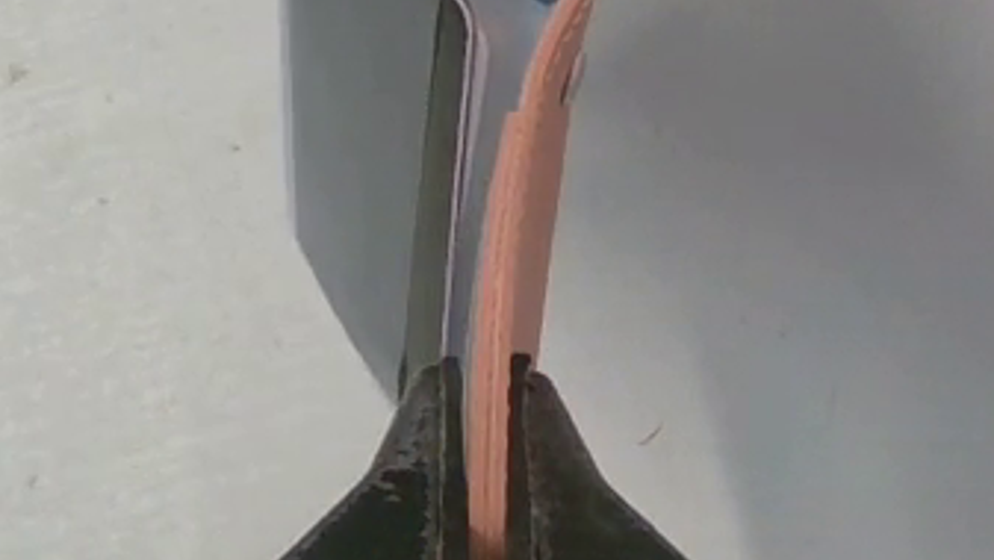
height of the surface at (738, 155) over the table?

About 0.0 cm

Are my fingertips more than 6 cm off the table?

Yes

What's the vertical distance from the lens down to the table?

About 29.0 cm

